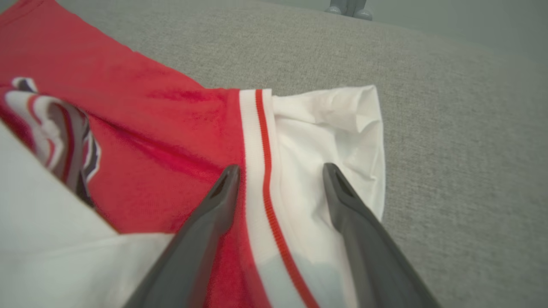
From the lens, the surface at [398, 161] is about 4.2 in away.
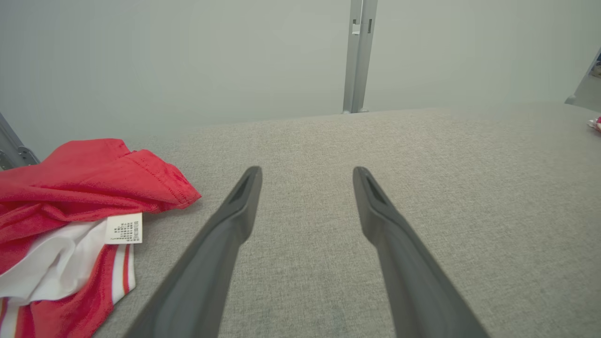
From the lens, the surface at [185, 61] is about 23.3 in away.
